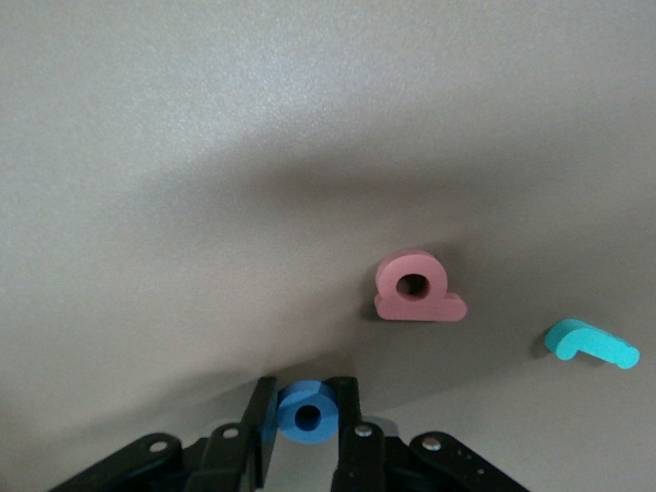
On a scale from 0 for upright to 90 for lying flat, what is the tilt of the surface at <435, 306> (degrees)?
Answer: 89
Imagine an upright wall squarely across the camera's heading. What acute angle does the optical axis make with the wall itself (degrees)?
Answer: 15
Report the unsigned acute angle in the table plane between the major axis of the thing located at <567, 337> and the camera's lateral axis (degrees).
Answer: 10
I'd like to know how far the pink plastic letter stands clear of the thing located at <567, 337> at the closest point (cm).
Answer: 3.6
